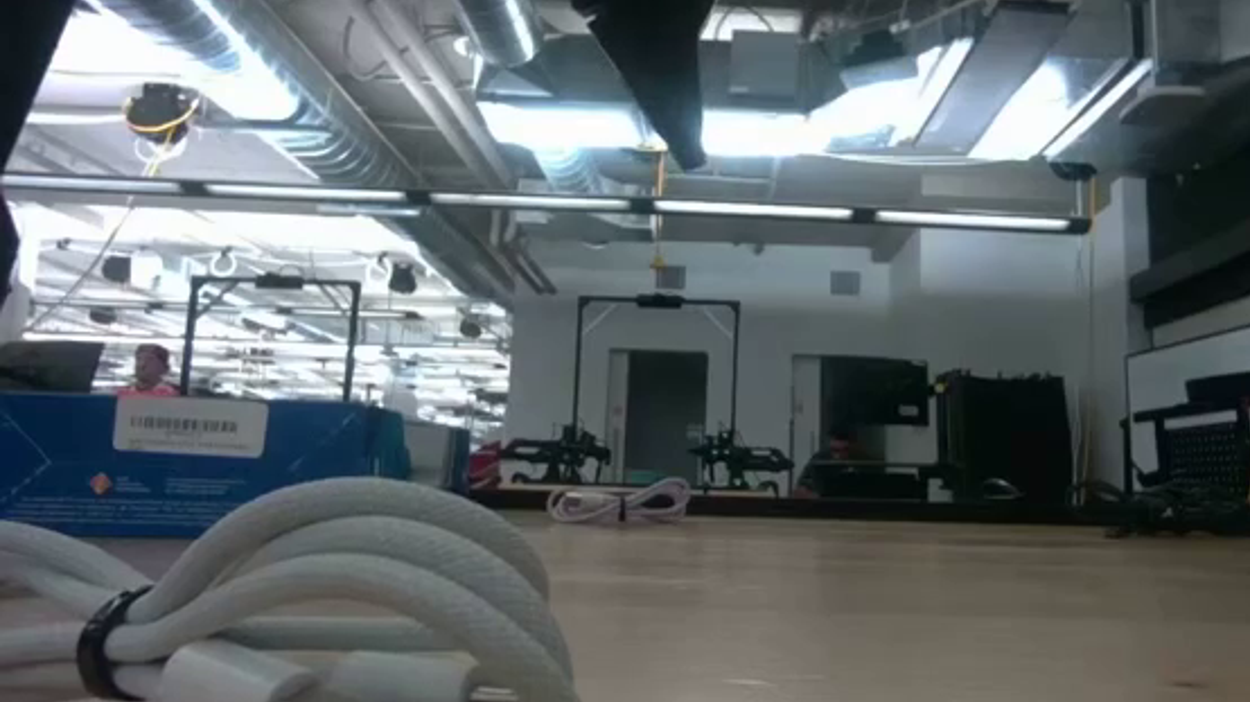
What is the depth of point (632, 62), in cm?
33.0
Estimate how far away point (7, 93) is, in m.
0.375
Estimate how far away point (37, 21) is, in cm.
37.5
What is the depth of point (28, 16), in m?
0.371
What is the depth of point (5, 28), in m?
0.365
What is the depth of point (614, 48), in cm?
32.5
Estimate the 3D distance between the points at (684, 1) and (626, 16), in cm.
2.5
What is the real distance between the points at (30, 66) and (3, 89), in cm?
1.8
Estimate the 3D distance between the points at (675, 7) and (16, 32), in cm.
34.0
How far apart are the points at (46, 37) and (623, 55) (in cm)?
31.3
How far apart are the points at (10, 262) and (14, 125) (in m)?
0.071
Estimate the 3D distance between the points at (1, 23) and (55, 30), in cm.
2.3
